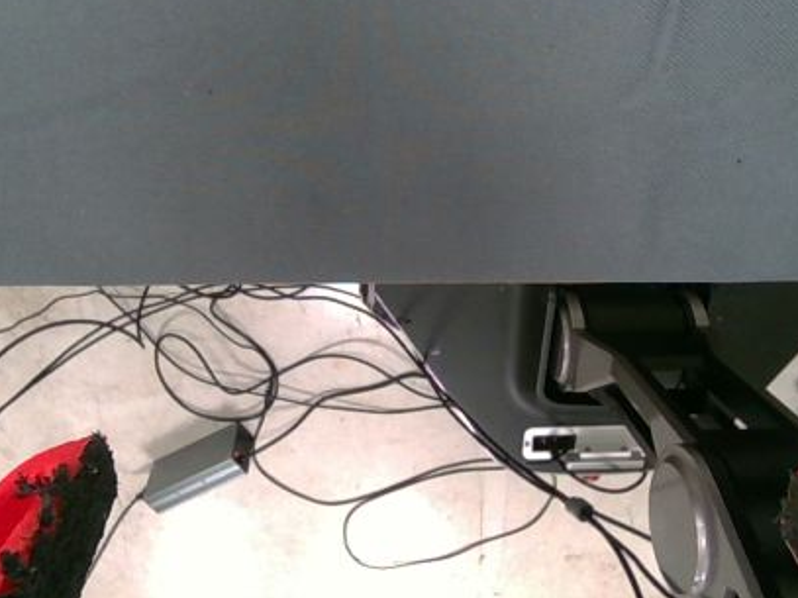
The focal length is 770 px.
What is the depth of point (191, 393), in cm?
144.3
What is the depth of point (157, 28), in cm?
20.9
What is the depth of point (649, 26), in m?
0.211
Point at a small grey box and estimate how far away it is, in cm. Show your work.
Position in the image: (214, 459)
Endpoints: (144, 490), (252, 443)
Apparent size = √((252 − 144)² + (490 − 443)²) = 118 px
Real size ≈ 23.3 cm
Depth = focal length × real size ÷ apparent size = 770 × 23.3 ÷ 118 = 152.0 cm
